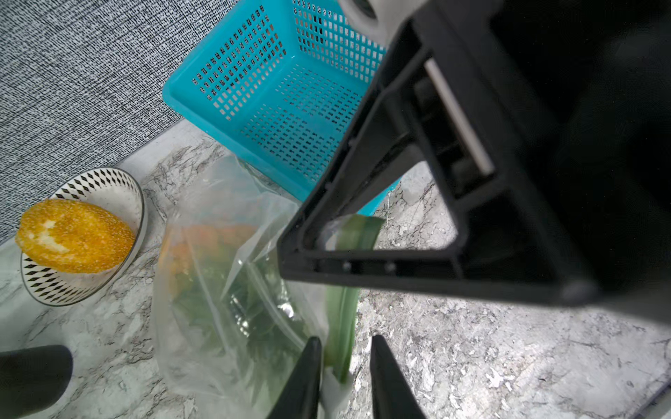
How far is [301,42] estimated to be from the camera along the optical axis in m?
0.411

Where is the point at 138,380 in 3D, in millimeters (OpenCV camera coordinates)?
(-271, 208, 311)

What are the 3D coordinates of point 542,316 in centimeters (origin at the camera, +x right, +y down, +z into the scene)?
(23.7, 11.4, 27.7)

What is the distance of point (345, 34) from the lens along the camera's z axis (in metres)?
0.349

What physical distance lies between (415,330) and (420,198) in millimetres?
164

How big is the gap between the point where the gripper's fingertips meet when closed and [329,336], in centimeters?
0.9

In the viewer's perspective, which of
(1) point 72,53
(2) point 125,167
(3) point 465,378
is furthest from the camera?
(2) point 125,167

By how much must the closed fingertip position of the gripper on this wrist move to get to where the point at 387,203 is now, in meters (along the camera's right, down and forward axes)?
(0.066, -0.063, 0.243)

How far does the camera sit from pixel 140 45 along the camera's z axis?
1.231 ft

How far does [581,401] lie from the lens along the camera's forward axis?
0.251 m

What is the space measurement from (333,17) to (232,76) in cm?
17.7

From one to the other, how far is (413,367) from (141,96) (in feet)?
1.939

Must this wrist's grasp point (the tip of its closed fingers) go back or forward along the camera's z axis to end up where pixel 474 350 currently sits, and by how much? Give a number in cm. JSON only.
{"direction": "forward", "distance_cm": 18.1}

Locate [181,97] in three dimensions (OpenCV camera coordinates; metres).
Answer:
(-0.226, -0.153, 0.330)

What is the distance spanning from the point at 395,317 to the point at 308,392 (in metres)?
0.255

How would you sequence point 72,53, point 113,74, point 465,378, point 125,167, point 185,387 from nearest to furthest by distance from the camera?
point 465,378 < point 185,387 < point 72,53 < point 113,74 < point 125,167

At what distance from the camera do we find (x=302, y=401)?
0.062 metres

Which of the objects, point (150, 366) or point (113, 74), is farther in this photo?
point (113, 74)

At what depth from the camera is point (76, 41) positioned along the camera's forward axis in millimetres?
338

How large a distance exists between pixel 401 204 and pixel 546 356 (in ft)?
0.759

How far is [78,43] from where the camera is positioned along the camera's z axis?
0.340m

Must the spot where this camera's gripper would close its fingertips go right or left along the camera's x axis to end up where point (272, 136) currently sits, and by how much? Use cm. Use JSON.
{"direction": "left", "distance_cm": 11.5}

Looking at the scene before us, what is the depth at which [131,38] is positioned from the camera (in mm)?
366

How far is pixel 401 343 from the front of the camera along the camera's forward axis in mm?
288

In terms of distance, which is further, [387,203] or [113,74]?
[113,74]

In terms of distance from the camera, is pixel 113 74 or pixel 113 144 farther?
pixel 113 144

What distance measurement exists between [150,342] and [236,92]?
14.63 inches
